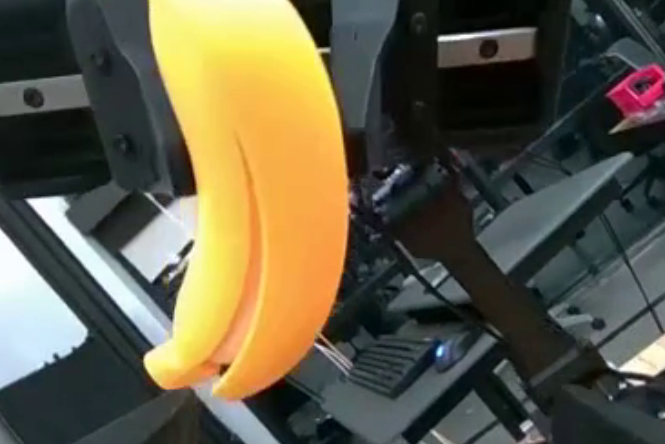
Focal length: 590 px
If I wanted my jaws lined up with the banana at pixel (x=238, y=62), how far would I slide sideways, in millimeters? Roughly is fine. Say it as you would aloud.
Left twenty-three millimetres.
in gripper-cam coordinates, is the banana at pixel (x=238, y=62) an up move or a down move?
Up.
